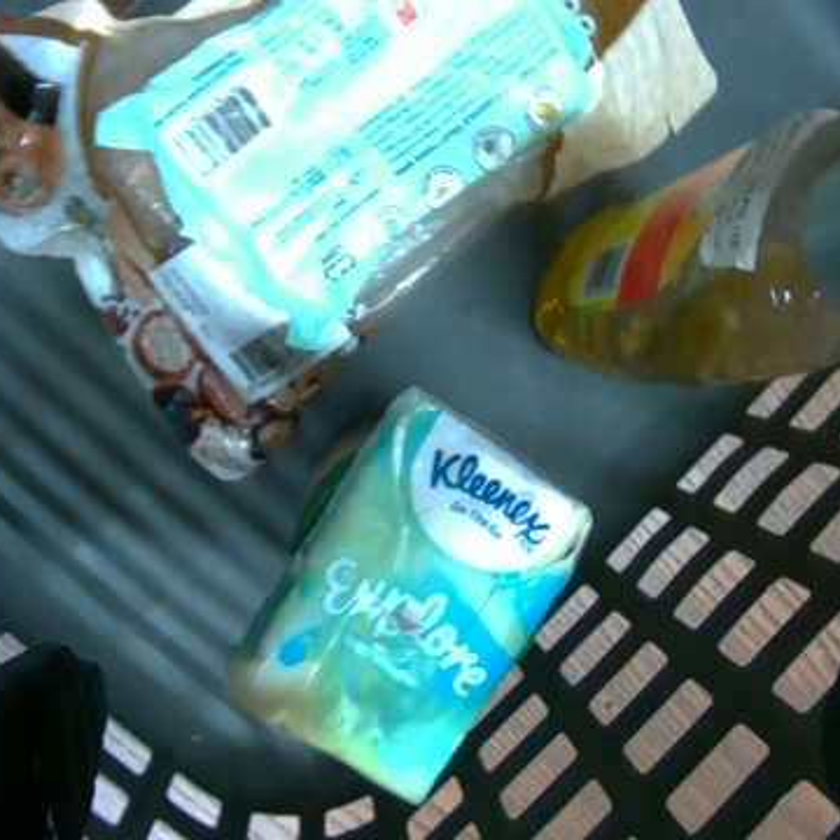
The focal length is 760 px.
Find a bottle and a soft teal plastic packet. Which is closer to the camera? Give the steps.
Bottle: at (736, 278), depth ~ 14.8 cm
Soft teal plastic packet: at (351, 106), depth ~ 20.1 cm
Depths: 14.8 < 20.1
Answer: bottle
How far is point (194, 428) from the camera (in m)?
0.240
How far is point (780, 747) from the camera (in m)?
0.165
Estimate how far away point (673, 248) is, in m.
0.173
